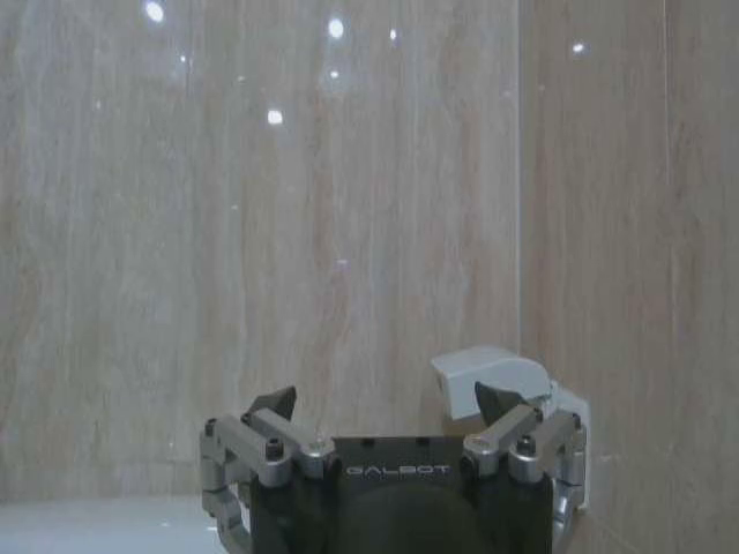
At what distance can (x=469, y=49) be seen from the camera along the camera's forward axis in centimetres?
53.5

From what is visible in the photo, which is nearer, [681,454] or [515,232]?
[681,454]

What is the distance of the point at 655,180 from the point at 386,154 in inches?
12.26

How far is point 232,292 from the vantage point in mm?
487

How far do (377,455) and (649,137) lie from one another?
314mm

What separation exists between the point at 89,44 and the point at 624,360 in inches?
27.14

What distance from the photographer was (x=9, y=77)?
0.483 metres

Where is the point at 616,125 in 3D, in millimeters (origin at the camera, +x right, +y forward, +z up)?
(223, 341, 112)

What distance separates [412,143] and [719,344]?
371mm

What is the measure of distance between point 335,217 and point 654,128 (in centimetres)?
34.7

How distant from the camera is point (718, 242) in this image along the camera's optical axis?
0.245 metres

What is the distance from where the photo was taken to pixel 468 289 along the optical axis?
20.11 inches

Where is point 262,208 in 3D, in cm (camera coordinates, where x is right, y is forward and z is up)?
(-14.8, 49.7, 7.9)

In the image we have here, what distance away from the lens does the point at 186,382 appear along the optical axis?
476 millimetres

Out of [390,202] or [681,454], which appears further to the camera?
[390,202]

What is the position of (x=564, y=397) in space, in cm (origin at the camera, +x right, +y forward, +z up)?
(19.0, 37.1, -8.3)

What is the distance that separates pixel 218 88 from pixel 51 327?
31.3 centimetres

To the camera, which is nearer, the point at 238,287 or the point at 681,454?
the point at 681,454

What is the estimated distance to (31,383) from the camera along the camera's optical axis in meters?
0.460

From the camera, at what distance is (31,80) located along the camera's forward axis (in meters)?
0.484

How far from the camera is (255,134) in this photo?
0.503 metres
